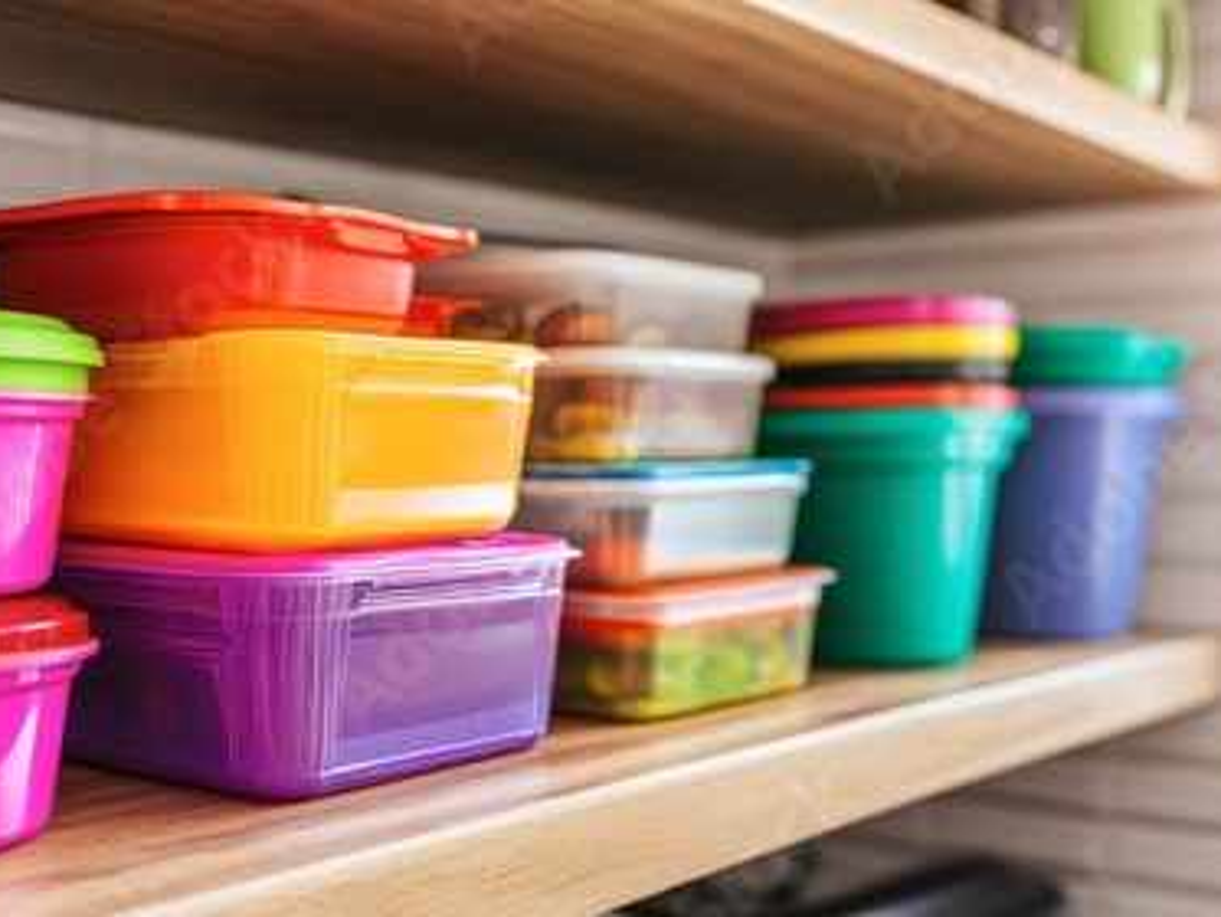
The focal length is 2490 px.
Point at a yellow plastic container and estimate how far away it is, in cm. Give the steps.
Location: (299, 440)
Edges: (76, 456), (525, 427)
Apparent size = √((525 - 76)² + (456 - 427)²) = 450 px
True size ≈ 16.4 cm
Depth = focal length · true size / apparent size = 2490 · 16.4 / 450 = 90.7 cm
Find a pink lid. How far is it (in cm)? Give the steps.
Location: (319, 558)
Edges: (57, 564), (574, 551)
Apparent size = √((574 - 57)² + (564 - 551)²) = 517 px
True size ≈ 19.9 cm
Depth = focal length · true size / apparent size = 2490 · 19.9 / 517 = 95.8 cm
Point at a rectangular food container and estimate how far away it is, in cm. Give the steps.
Location: (315, 659)
Edges: (86, 673), (551, 646)
Apparent size = √((551 - 86)² + (673 - 646)²) = 466 px
True size ≈ 17.0 cm
Depth = focal length · true size / apparent size = 2490 · 17.0 / 466 = 90.8 cm
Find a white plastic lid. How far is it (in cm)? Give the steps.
Location: (594, 270)
Edges: (423, 266), (764, 283)
Apparent size = √((764 - 423)² + (283 - 266)²) = 341 px
True size ≈ 14.9 cm
Depth = focal length · true size / apparent size = 2490 · 14.9 / 341 = 108.8 cm
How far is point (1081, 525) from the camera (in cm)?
138.2
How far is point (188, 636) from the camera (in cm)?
89.6
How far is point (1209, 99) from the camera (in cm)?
145.8
